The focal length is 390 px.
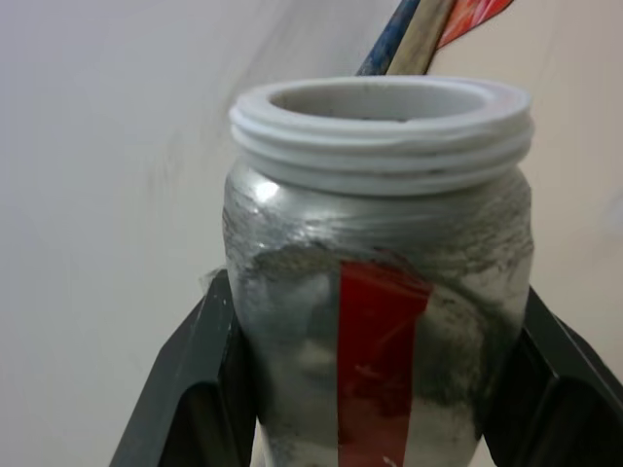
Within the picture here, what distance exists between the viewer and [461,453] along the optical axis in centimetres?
7.0

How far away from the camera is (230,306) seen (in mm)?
68

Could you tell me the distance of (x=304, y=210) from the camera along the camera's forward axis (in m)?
0.055

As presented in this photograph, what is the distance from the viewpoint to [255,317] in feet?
0.198

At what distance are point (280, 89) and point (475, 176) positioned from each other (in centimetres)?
3.6

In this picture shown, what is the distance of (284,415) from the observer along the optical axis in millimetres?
67

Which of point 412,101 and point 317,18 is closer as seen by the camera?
point 412,101

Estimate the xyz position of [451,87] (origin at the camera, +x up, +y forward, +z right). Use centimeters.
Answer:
(2.6, 6.8, 2.5)

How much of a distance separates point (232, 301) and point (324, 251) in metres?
0.024

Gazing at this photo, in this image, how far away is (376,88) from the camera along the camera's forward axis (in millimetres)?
70

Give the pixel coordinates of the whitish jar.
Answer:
(380, 282)

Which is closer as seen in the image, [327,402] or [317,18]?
[327,402]

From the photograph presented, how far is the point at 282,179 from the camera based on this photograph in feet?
0.186

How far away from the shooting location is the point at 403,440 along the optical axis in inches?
2.51

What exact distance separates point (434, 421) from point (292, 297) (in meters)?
0.032

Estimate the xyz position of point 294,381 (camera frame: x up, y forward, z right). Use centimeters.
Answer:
(-2.4, 6.1, -0.3)
